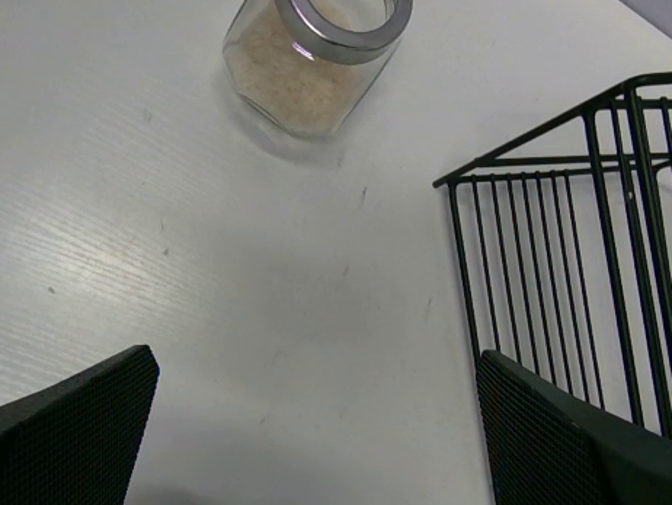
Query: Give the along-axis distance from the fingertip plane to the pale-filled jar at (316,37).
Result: 17.8 cm.
